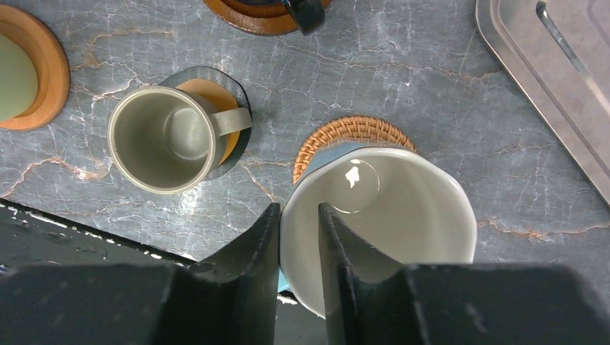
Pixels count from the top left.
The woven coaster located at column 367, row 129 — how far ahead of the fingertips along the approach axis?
approximately 0.090 meters
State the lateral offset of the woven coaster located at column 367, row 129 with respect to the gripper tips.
right by 0.048 meters
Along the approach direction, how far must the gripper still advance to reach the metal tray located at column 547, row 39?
approximately 0.127 meters
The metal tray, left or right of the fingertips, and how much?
right by 0.171 meters
